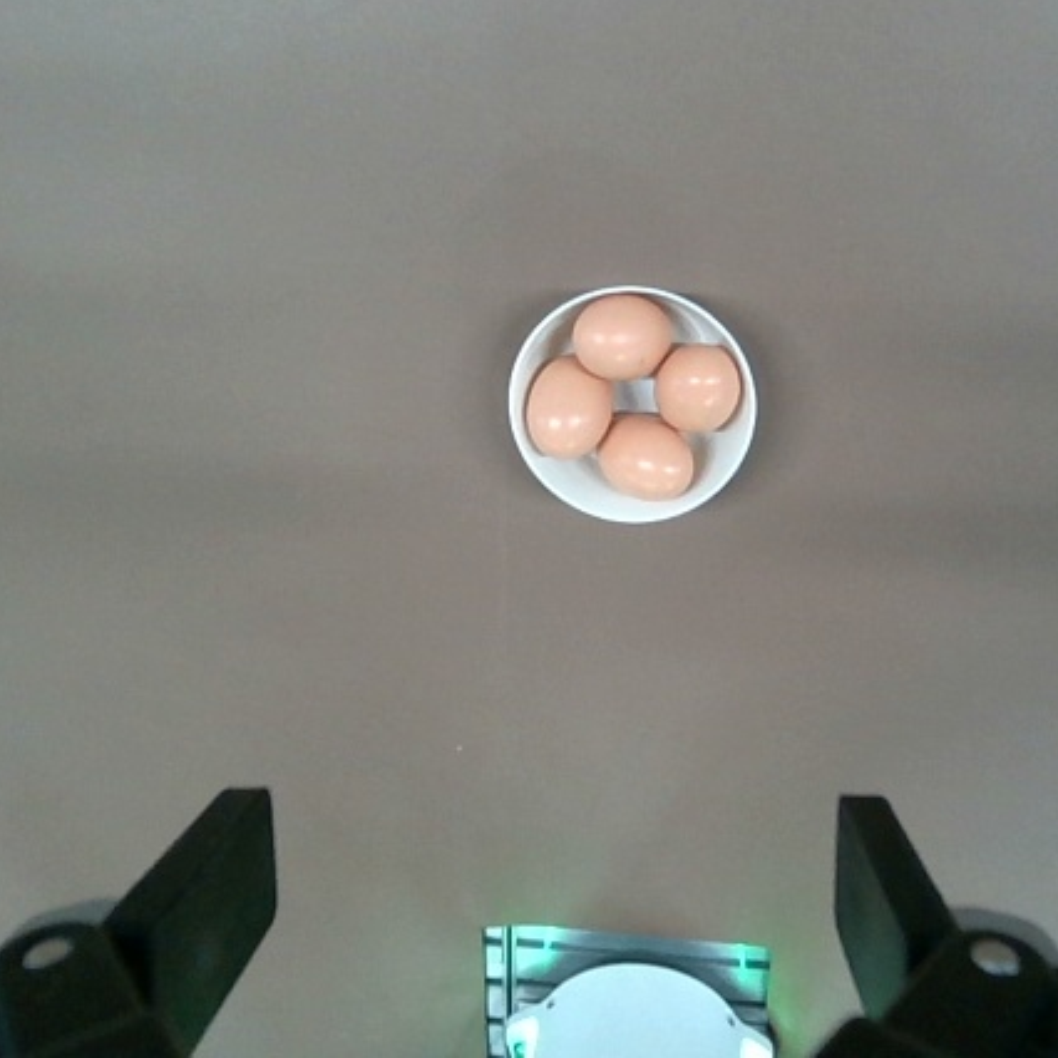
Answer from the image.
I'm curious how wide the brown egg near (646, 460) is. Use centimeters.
Around 4.5cm, I'd say.
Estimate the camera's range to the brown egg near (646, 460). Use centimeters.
Depth: 46.6cm.
